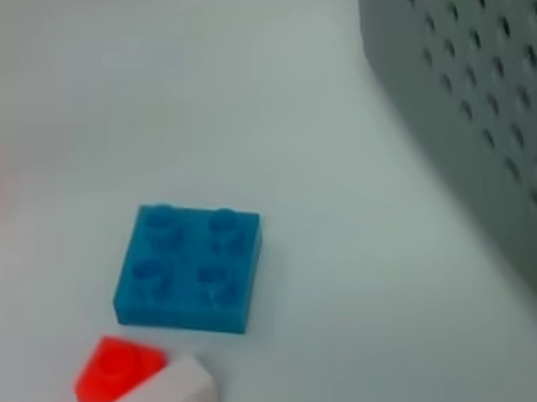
Tell me the distance between the small red block @ (118,364) and the blue block @ (188,268). [millimetres] Number only.
31
The blue block @ (188,268): how wide, in millimetres? Number only.
32
30 mm wide hole, the small red block @ (118,364) pass or not
Yes.
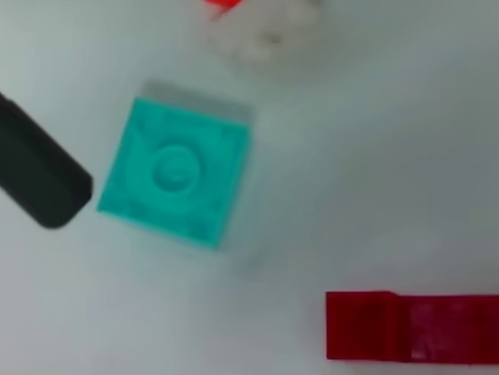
Tell me the distance between the dark red block @ (388,327) and the blue block @ (177,170). [millimetres] Number only.
63
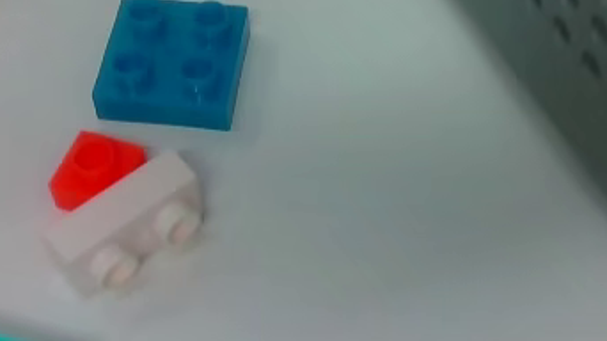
Tell me the distance between the small red block @ (98,160) and the white block @ (98,244). [millimetres] Number only.
22
